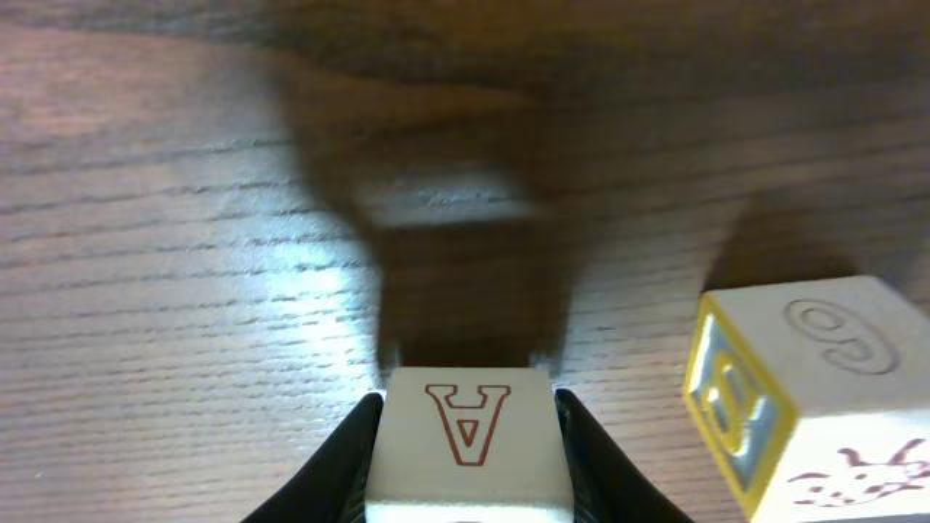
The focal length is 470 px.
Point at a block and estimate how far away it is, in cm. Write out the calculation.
Position in the image: (470, 464)
Edge pixels: (375, 445), (563, 445)
Apparent size = 563 − 375 = 188 px
True size ≈ 3.0 cm
Depth = focal length × true size / apparent size = 470 × 3.0 / 188 = 7.5 cm
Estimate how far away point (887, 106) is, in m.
0.072
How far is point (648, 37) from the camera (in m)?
0.066
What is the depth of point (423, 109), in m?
0.071
